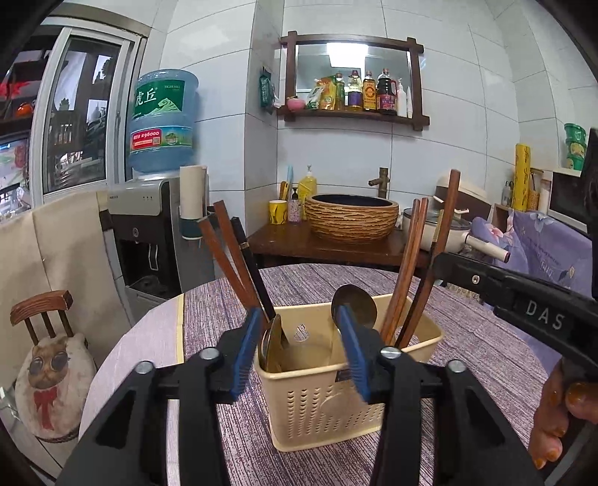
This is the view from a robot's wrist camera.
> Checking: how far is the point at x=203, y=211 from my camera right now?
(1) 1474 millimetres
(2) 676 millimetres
(2) 676 millimetres
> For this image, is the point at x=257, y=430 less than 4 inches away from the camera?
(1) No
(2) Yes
(1) No
